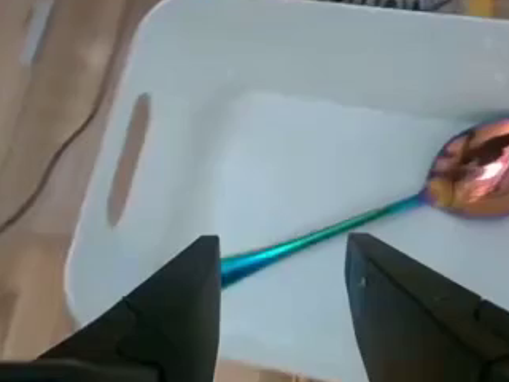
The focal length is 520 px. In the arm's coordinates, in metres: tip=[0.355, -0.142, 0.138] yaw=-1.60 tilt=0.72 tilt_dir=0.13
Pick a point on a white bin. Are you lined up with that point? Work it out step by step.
White bin: pixel (161, 51)
Where the gripper would land if it went straight down: (308, 313)
Error right in the image ≈ -0.057 m
Error up in the image ≈ 0.104 m
Image right, in the arm's axes = (cos(yaw), sin(yaw)) = (cos(-1.60), sin(-1.60)) = (-0.029, -1.000)
Image up, in the arm's axes = (-sin(yaw), cos(yaw)) = (1.000, -0.029)
Move = error right · image right + error up · image up = -0.057 · (-0.029, -1.000) + 0.104 · (1.000, -0.029) = (0.106, 0.054) m
Target = tip + move = (0.355, -0.142) + (0.106, 0.054) = (0.461, -0.088) m
Distance to move = √(0.106² + 0.054²) = 0.119 m
Lined up (within 0.02 m)? 0.119 ≥ 0.02, so no
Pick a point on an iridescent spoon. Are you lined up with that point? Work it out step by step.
Iridescent spoon: pixel (449, 187)
Where the gripper would land if it went straight down: (308, 313)
Error right in the image ≈ 0.066 m
Error up in the image ≈ 0.054 m
Image right, in the arm's axes = (cos(yaw), sin(yaw)) = (cos(-1.60), sin(-1.60)) = (-0.029, -1.000)
Image up, in the arm's axes = (-sin(yaw), cos(yaw)) = (1.000, -0.029)
Move = error right · image right + error up · image up = 0.066 · (-0.029, -1.000) + 0.054 · (1.000, -0.029) = (0.052, -0.068) m
Target = tip + move = (0.355, -0.142) + (0.052, -0.068) = (0.407, -0.210) m
Distance to move = √(0.052² + (-0.068)²) = 0.086 m
Lined up (within 0.02 m)? 0.086 ≥ 0.02, so no
